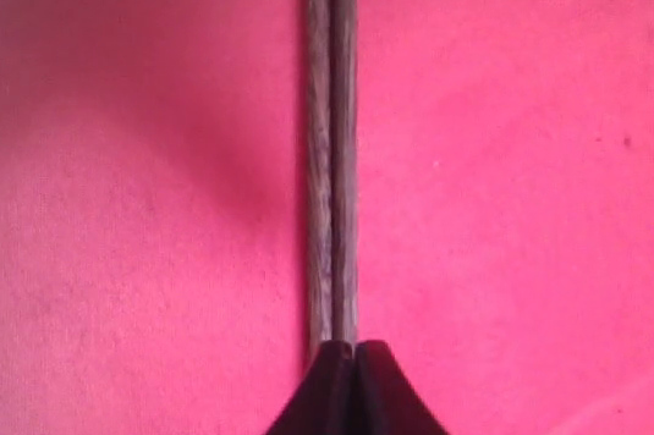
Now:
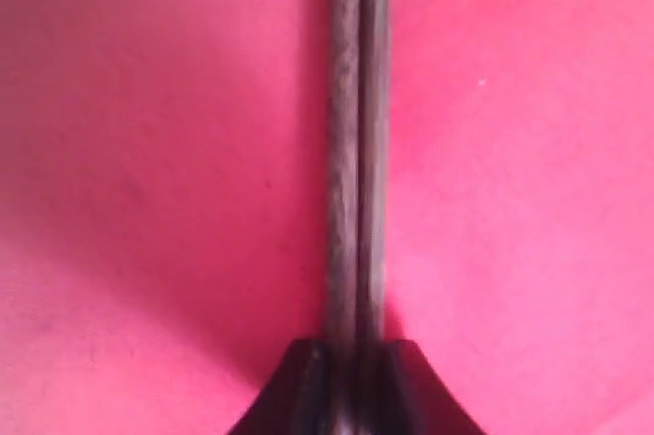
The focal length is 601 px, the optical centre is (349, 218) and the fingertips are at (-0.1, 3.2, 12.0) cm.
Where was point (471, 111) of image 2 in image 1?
[424, 185]
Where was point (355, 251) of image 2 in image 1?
[330, 277]
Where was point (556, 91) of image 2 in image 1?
[487, 180]
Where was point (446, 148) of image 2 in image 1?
[398, 209]
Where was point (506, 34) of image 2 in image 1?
[455, 132]
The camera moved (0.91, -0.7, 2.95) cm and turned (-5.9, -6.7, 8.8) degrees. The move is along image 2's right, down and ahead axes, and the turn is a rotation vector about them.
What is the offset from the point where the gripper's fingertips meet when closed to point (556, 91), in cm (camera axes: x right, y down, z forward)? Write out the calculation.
In image 1: (487, 180)
Lens distortion: small
Without the rotation = (487, 180) rotated by (5.9, 6.7, -8.8) degrees = (553, 88)
Disparity in x = 553 - 556 = -3 px, too small to triangulate
Depth by eye ≈ 12.1 cm
Right of the camera = (x - centre x) * depth / focal length = (556 - 349) * 12.1 / 601 = 4.2 cm
Down from the camera = (y - centre y) * depth / focal length = (91 - 218) * 12.1 / 601 = -2.6 cm
Offset = (right, down, depth) - fingertips = (4.2, -2.6, 12.1) - (-0.1, 3.2, 12.0) = (4.3, -5.8, 0.1) cm
Between the fingers? no
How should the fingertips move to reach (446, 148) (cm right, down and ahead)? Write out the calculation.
In image 1: (398, 209)
Lens distortion: small
Without the rotation = (398, 209) rotated by (5.9, 6.7, -8.8) degrees = (463, 133)
Disparity in x = 463 - 446 = 17 px
Pixels from centre = 463 - 349 = 114 px
Depth = (focal length * move right - pixels from centre * move ahead) / disparity = (601 * 0.91 - 114 * 2.95) / 17 = (546.91 - 336.3) / 17 = 210.61 / 17 = 12.4 cm
Right of the camera = (x - centre x) * depth / focal length = (446 - 349) * 12.4 / 601 = 2.0 cm
Down from the camera = (y - centre y) * depth / focal length = (148 - 218) * 12.4 / 601 = -1.4 cm
Offset = (right, down, depth) - fingertips = (2.0, -1.4, 12.4) - (-0.1, 3.2, 12.0) = (2.1, -4.6, 0.4) cm
Between the fingers? no
